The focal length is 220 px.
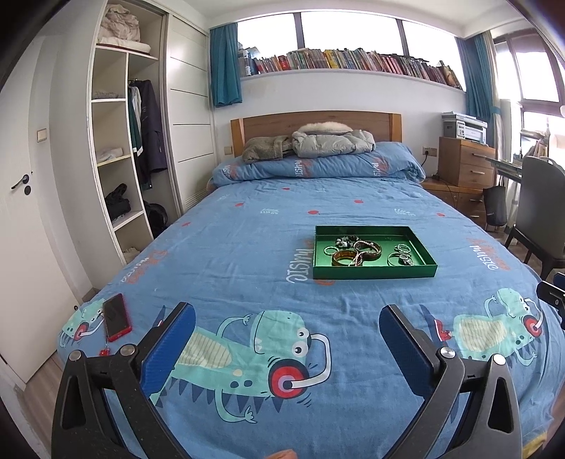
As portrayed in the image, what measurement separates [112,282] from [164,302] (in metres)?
0.30

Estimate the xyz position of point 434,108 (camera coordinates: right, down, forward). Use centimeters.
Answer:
(142.9, -128.1, 146.0)

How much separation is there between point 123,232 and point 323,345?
5.167 ft

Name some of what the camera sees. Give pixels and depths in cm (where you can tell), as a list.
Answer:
- brown bangle (344, 258)
- open wardrobe (117, 159): 89.6 cm
- shallow green tray (374, 272): 44.5 cm
- beaded bracelet (369, 247)
- red phone (117, 316): 39.1 cm

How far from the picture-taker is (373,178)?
1394 millimetres

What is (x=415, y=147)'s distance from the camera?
1.69 m

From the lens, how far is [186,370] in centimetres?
29.2

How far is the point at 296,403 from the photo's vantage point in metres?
0.24

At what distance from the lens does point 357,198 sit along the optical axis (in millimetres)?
1007

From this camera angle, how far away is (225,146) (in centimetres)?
194.3

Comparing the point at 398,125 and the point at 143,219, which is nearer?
the point at 143,219

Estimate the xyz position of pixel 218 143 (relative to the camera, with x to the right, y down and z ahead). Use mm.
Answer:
(-682, -964, 1931)

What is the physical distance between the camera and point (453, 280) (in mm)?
402

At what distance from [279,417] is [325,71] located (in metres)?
2.21

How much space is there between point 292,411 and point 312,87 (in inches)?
83.39

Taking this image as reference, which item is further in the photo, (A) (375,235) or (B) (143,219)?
(B) (143,219)

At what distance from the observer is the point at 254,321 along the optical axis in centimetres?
38.6

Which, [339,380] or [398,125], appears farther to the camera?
[398,125]
